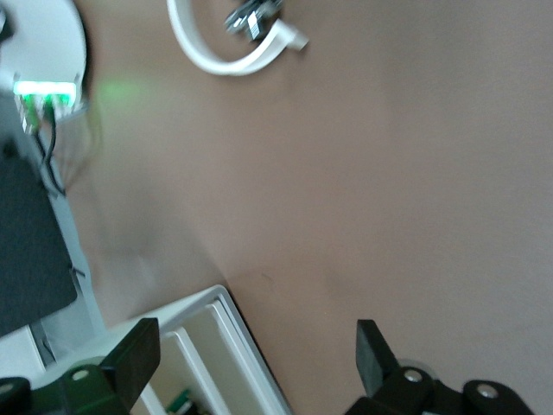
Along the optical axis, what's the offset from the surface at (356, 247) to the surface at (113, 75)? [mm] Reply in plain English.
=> The front-to-back separation from the surface at (356, 247) back to the surface at (113, 75) is 145 millimetres.
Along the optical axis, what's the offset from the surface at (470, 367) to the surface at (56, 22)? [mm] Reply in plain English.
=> The front-to-back separation from the surface at (470, 367) back to the surface at (56, 22) is 163 millimetres.
